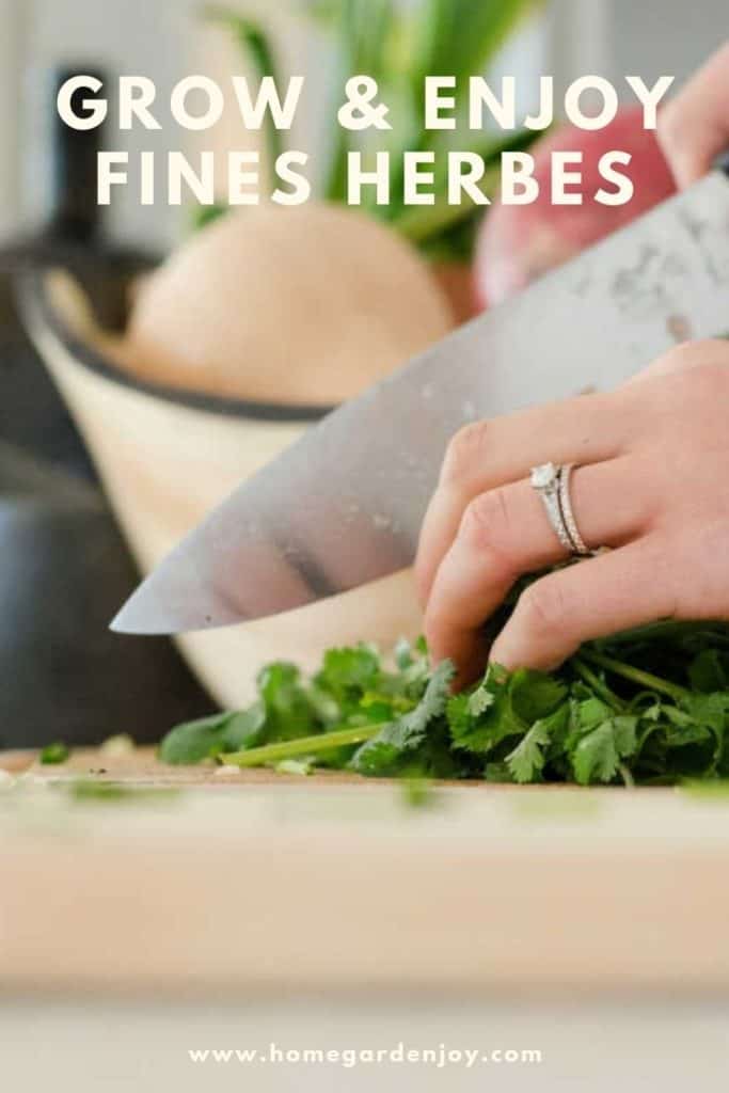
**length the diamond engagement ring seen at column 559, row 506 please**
1.9cm

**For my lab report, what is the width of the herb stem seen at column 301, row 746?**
0.3cm

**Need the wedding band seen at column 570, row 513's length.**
1.8cm

